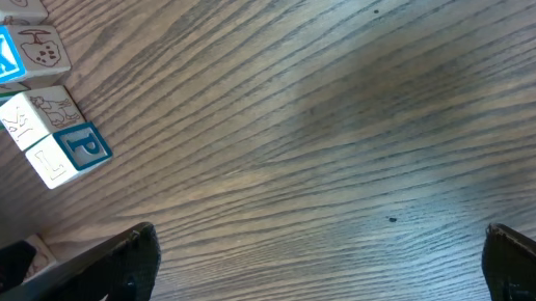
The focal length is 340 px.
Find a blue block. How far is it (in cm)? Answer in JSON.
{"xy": [6, 66], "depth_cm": 20.2}
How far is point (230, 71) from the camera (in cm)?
20.4
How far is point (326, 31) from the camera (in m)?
0.185
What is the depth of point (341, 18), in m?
0.181
